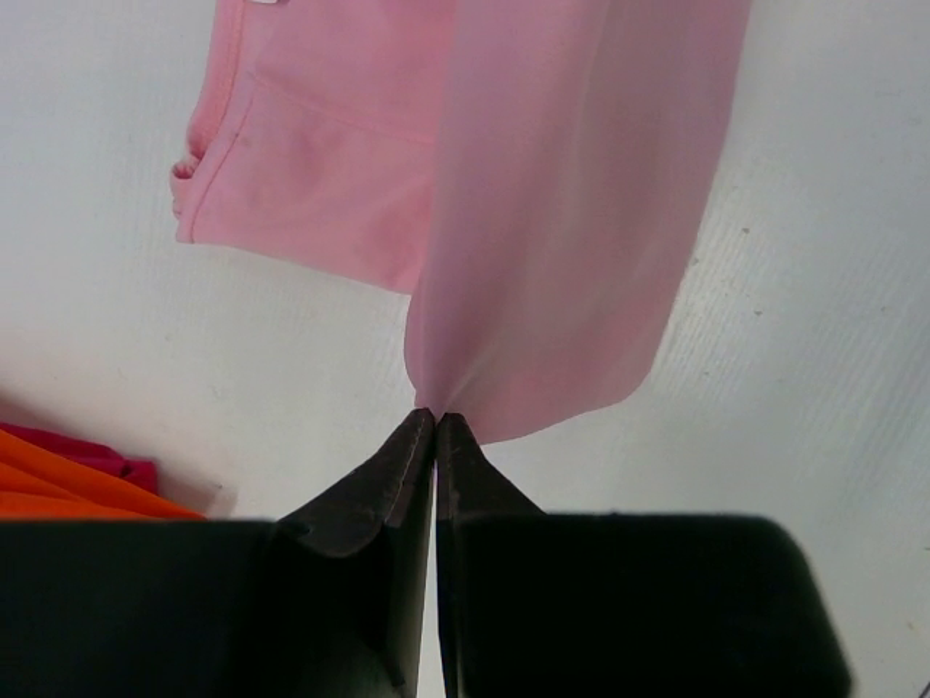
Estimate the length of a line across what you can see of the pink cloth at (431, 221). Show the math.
Actual span ≈ 25.6 cm
Opposite edges: (180, 221), (699, 221)
Span in pixels = 699 − 180 = 519 px
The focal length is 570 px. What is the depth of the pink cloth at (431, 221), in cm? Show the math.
Distance = focal length × actual span ÷ span in pixels = 570 × 25.6 ÷ 519 = 28.1 cm
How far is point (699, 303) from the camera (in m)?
0.27
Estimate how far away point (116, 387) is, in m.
0.33
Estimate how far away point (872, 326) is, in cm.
26.2
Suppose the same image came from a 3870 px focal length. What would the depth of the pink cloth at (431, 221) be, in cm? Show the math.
Distance = focal length × actual span ÷ span in pixels = 3870 × 25.6 ÷ 519 = 190.9 cm
